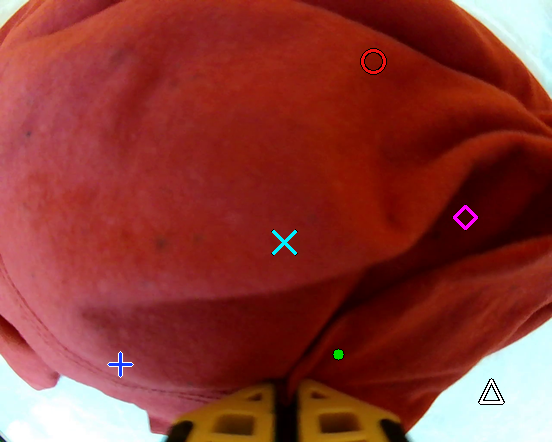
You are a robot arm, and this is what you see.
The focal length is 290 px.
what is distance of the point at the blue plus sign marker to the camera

Around 8.0 centimeters.

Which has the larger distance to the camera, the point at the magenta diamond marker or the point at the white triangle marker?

The point at the white triangle marker.

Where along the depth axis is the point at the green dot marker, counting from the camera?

Around 8.4 centimeters.

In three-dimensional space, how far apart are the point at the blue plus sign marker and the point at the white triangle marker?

Around 18.9 centimeters.

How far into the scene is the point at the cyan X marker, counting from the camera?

Around 7.0 centimeters.

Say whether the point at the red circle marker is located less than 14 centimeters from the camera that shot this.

Yes.

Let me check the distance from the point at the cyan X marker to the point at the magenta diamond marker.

Around 6.0 centimeters.

